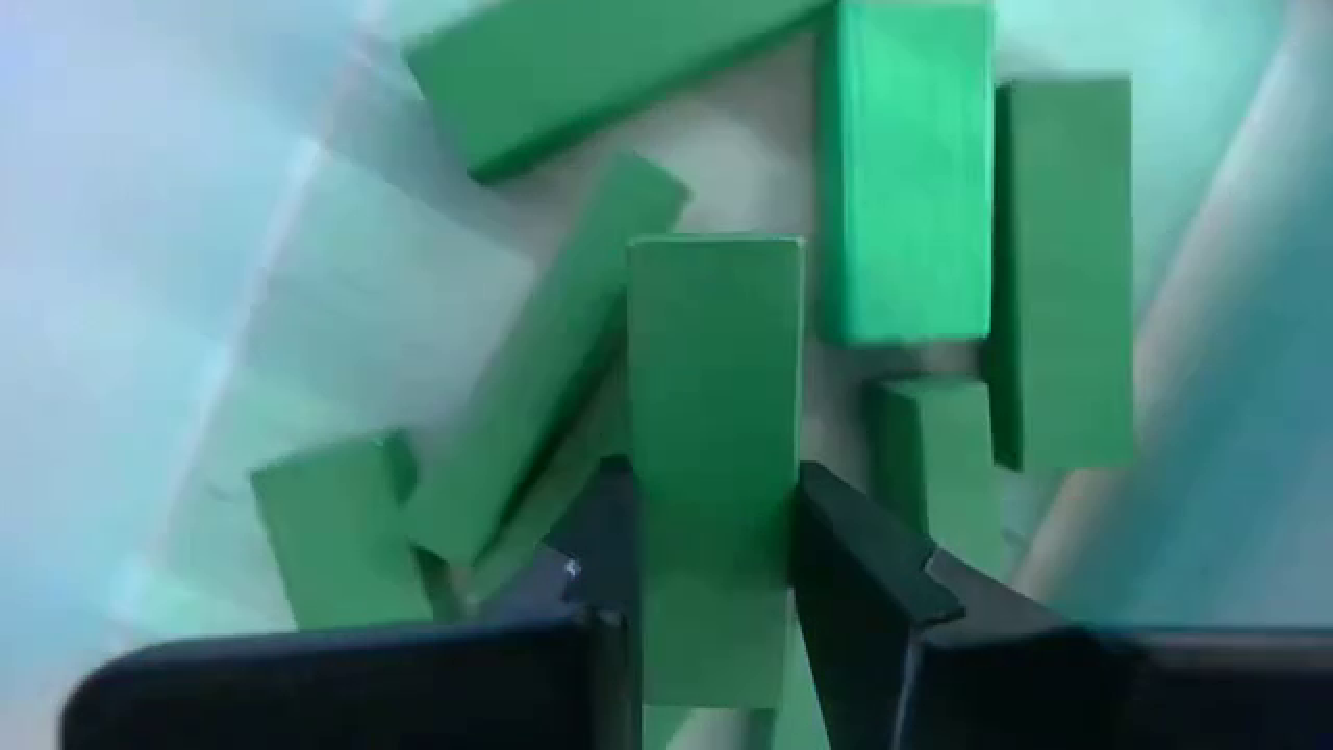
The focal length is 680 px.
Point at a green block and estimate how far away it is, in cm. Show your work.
Pixel: (904, 51)
Opposite edges: (817, 172), (990, 172)
Apparent span = 990 - 817 = 173 px
True span: about 3.3 cm
Distance = focal length * true span / apparent span = 680 * 3.3 / 173 = 13.0 cm
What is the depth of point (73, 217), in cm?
12.9
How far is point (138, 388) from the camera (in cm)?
13.3
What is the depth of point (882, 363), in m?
0.145
